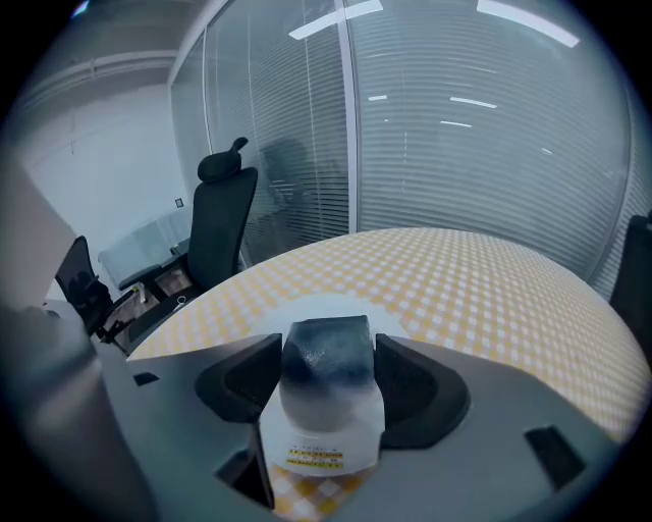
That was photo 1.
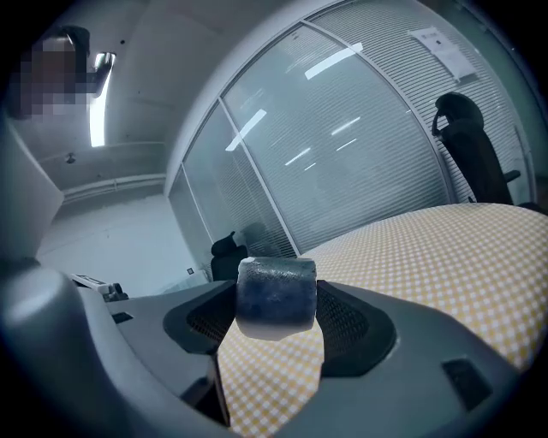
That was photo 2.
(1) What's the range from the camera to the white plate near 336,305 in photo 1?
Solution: 16.2 cm
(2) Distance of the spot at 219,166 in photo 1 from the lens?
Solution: 51.8 cm
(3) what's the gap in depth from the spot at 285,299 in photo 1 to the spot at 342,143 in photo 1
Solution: 28.6 cm
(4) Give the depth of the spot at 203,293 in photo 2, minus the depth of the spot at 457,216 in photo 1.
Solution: -32.7 cm
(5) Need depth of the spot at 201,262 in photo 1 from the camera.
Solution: 60.3 cm
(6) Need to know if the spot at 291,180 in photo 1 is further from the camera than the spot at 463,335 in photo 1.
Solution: yep
